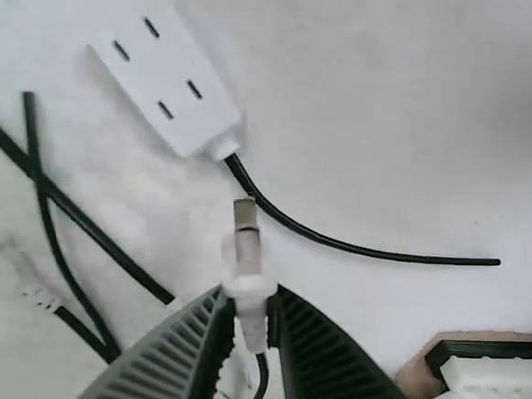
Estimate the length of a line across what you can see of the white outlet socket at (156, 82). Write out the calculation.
Actual span ≈ 2.8 cm
Edges: (130, 100), (203, 52)
Apparent span = √((203 - 130)² + (100 - 52)²) = 87 px
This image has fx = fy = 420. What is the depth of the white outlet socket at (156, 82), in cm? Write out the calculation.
Depth = focal length × actual span / apparent span = 420 × 2.8 / 87 = 13.5 cm
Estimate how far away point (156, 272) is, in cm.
18.6
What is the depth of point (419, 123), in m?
0.160
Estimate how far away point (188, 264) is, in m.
0.184
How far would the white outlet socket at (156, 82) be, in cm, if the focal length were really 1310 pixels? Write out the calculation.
Depth = focal length × actual span / apparent span = 1310 × 2.8 / 87 = 42.2 cm
